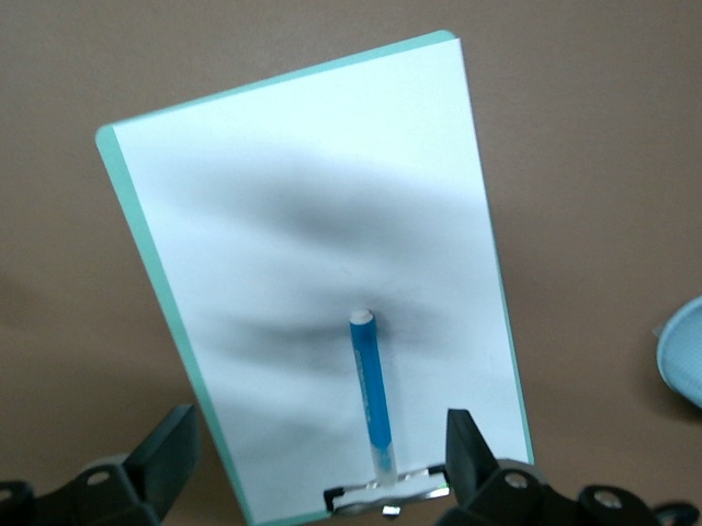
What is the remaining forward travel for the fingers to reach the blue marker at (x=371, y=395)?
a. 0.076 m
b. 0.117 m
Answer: b
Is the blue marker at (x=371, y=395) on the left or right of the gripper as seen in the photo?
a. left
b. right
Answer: b
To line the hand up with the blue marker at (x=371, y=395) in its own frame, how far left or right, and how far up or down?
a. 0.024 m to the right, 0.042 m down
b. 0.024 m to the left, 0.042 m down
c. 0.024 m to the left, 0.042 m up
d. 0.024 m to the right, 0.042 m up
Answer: a
